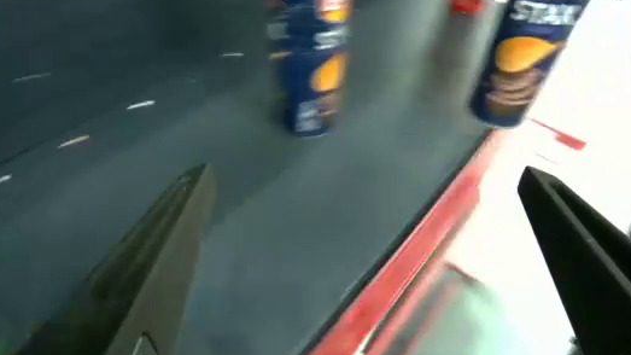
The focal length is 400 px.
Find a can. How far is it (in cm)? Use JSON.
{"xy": [542, 12], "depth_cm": 35.5}
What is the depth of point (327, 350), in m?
0.31
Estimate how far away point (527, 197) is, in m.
0.12
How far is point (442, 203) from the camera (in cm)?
40.1
